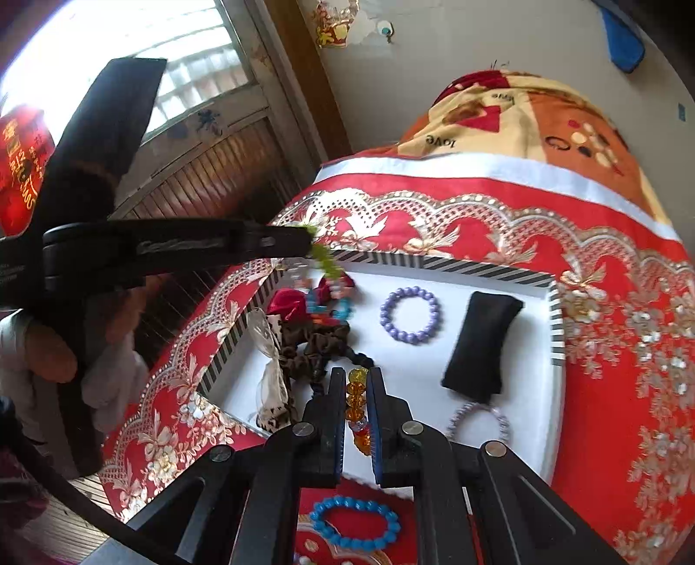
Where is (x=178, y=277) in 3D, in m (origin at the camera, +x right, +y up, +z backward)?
(-0.359, 0.067, -0.477)

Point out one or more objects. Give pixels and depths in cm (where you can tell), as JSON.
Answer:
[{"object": "striped-rimmed white tray", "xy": [456, 266], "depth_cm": 26.8}, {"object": "faceted amber bead bracelet", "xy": [358, 402]}]

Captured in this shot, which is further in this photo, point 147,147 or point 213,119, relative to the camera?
point 213,119

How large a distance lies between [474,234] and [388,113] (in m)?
0.547

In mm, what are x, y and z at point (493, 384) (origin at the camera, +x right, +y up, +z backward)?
(115, -61, -187)

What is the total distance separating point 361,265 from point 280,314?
11.4 centimetres

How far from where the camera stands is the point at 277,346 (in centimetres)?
26.6

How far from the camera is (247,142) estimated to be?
1.689 feet

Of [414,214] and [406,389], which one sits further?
[414,214]

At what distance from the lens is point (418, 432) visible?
7.7 centimetres

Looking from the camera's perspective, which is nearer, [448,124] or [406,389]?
[406,389]

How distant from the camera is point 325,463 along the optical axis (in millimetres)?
69

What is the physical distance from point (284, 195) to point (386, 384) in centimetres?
61.4

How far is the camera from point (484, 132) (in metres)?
0.340

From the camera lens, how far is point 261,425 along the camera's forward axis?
0.749 feet

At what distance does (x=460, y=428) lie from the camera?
0.623ft

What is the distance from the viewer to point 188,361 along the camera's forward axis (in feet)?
1.089

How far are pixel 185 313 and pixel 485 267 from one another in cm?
56.4
